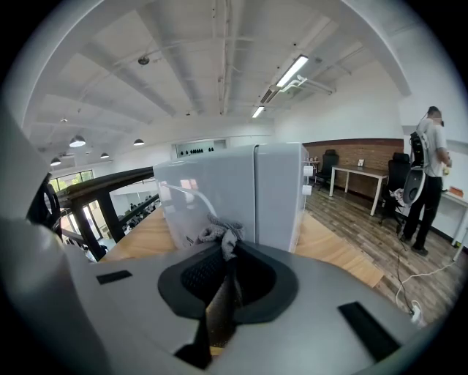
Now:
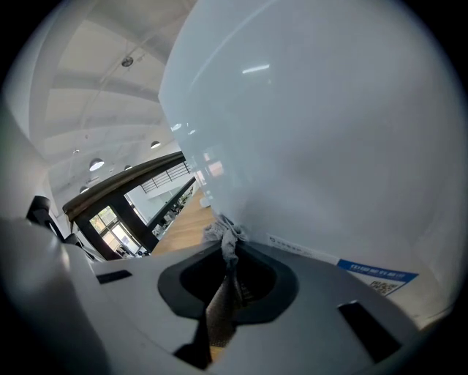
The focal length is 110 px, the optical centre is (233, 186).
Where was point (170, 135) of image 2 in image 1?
[156, 138]
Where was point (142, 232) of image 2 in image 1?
[113, 225]
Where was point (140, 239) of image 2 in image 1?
[110, 230]
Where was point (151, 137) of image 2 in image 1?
[137, 133]
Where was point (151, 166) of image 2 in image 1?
[133, 175]
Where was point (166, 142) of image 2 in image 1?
[149, 144]
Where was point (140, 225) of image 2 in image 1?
[114, 218]
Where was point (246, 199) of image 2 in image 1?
[171, 217]
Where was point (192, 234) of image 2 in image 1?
[152, 233]
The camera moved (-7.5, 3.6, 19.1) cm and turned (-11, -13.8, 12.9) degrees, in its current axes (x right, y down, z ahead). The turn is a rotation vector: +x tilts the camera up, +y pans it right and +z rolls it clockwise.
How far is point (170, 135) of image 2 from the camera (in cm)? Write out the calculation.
Same point in image 1: (156, 138)
Lens distortion: too large to triangulate
Depth by eye ≈ 475.6 cm
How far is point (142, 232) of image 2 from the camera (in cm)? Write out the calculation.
Same point in image 1: (113, 225)
Lens distortion: too large to triangulate
Depth by eye ≈ 33.7 cm
